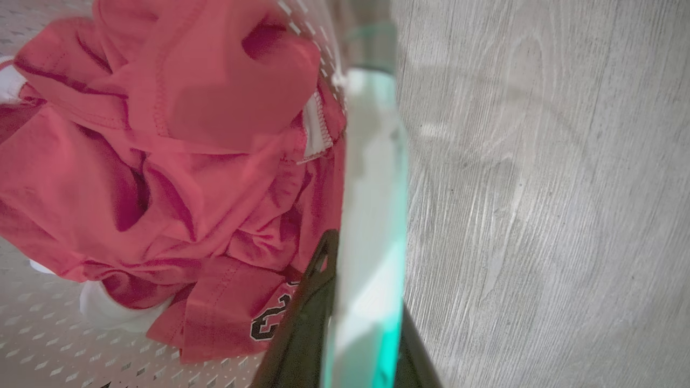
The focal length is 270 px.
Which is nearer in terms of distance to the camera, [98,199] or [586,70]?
[98,199]

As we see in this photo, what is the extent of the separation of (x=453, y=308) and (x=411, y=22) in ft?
1.072

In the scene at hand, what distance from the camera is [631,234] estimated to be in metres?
0.269

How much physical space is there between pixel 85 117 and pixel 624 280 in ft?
1.652

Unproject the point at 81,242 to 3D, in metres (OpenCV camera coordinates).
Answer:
(-0.177, 0.033, 0.171)

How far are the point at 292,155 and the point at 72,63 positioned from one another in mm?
156

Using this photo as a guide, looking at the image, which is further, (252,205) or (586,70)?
(586,70)

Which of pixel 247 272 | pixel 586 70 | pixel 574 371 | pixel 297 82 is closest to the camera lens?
pixel 297 82

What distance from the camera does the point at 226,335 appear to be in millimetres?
186

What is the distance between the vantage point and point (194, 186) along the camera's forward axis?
163mm

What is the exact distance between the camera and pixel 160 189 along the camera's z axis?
17.1 cm

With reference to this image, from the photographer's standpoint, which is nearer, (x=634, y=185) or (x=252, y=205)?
(x=252, y=205)

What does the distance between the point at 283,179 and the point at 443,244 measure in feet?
0.676

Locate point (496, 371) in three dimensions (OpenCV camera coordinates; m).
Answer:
(0.187, 0.217, 0.313)

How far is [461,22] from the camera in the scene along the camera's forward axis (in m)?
0.271

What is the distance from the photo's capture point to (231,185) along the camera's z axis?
167mm

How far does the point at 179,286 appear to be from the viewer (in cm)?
20.1

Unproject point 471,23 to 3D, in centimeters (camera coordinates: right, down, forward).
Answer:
(13.4, -17.8, 26.9)

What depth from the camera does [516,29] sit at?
0.264m

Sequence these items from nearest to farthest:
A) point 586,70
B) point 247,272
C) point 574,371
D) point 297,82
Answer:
point 297,82, point 247,272, point 586,70, point 574,371

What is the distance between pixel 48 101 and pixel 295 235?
0.183 metres

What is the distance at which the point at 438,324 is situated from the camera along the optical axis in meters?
0.318

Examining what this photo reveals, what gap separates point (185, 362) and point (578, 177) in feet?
1.304
